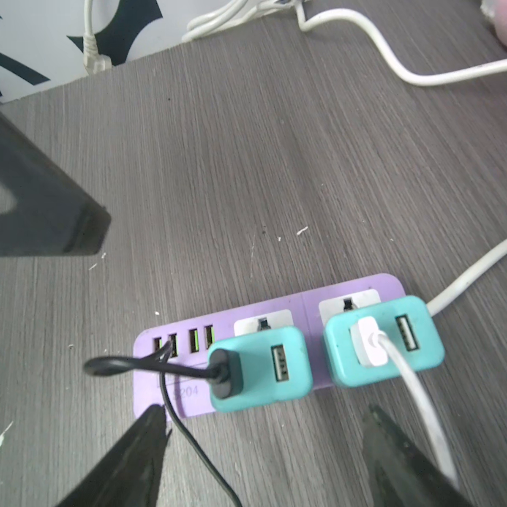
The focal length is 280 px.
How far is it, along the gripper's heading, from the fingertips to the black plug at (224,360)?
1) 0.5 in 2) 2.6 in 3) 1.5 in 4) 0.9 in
1)

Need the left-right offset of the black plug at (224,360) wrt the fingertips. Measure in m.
0.019 m to the left

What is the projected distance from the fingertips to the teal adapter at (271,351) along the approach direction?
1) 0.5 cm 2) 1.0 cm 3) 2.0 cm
3)

